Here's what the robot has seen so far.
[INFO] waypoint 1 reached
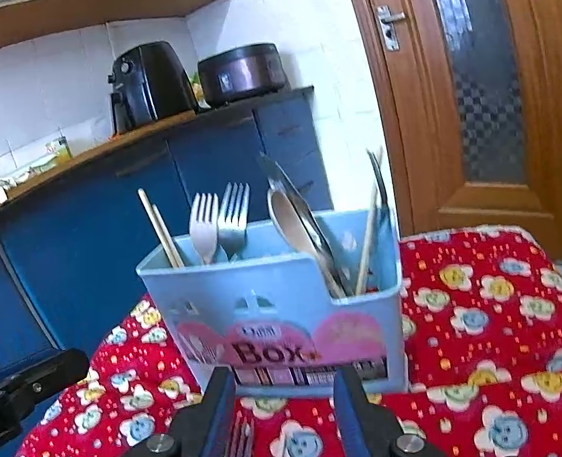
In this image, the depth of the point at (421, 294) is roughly 0.36 meters.
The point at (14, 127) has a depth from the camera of 0.89 meters.
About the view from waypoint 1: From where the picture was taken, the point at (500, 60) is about 0.99 meters away.
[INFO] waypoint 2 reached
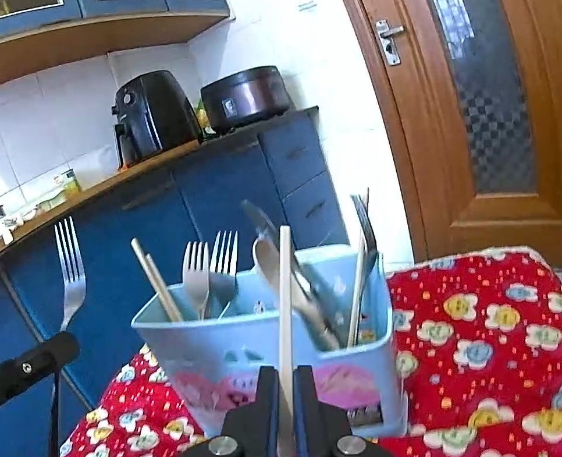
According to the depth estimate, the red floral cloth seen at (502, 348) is 0.27 meters from the camera.
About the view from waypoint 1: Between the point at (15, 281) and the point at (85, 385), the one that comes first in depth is the point at (85, 385).
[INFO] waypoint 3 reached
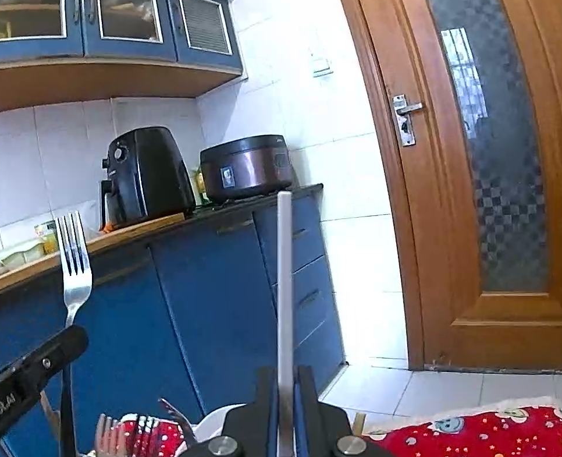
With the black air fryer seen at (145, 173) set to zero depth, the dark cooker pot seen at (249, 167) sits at 0.23 meters.
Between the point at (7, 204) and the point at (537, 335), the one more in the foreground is the point at (7, 204).
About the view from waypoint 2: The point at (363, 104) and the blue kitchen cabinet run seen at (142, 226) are 0.97 meters apart.
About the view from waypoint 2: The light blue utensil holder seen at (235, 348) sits 0.22 meters from the camera.
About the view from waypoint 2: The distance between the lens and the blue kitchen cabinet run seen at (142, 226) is 0.76 meters.
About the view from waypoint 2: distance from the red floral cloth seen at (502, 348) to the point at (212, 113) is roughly 1.24 meters
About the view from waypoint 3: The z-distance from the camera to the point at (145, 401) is 0.67 meters.
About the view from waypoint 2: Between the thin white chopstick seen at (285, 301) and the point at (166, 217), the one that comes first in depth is the thin white chopstick seen at (285, 301).
